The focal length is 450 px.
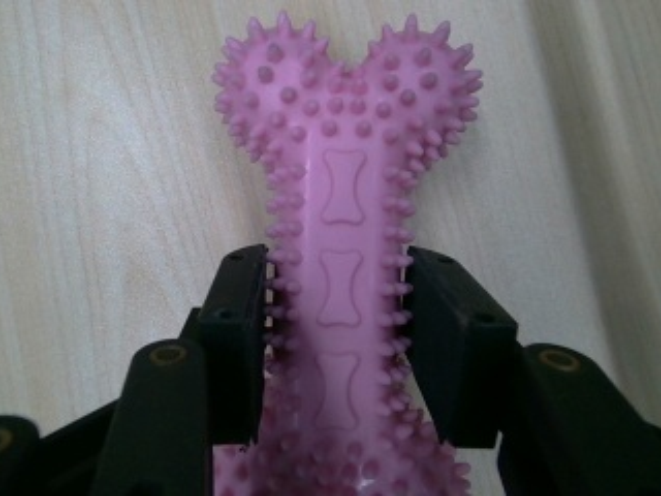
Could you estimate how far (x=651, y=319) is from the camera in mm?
125

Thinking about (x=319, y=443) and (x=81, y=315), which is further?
(x=81, y=315)

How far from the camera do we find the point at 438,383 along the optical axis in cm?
7.8

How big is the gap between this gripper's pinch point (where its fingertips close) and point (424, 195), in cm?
3.4

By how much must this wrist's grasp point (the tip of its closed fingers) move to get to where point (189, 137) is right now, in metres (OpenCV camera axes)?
(-0.037, -0.036, 0.006)

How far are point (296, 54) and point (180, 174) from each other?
0.178 feet

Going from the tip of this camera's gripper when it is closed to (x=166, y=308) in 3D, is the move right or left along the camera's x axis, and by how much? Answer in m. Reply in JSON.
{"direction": "left", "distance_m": 0.043}

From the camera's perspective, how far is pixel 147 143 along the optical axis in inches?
4.64

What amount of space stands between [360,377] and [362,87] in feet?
0.16

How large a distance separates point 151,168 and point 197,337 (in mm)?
67

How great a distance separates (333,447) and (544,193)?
88mm

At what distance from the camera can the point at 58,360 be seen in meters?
0.12

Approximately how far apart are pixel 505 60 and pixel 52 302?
5.44 inches

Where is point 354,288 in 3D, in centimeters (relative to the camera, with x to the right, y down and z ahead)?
(0.4, 0.7, 7.8)

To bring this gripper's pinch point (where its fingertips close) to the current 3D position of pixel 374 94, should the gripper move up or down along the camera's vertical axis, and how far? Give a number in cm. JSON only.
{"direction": "up", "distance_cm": 3.4}

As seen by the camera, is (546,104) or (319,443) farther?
(546,104)

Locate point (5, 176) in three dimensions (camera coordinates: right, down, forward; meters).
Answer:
(-0.089, -0.020, 0.115)

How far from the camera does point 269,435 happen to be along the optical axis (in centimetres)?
7.7

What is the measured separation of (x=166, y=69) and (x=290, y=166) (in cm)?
6.4

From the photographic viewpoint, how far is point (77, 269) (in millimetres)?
116

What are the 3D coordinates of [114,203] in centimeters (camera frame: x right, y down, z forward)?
(-5.8, -1.2, 11.7)

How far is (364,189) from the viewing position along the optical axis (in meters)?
0.08

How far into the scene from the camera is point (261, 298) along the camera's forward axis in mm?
80

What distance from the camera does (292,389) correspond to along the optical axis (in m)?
0.08
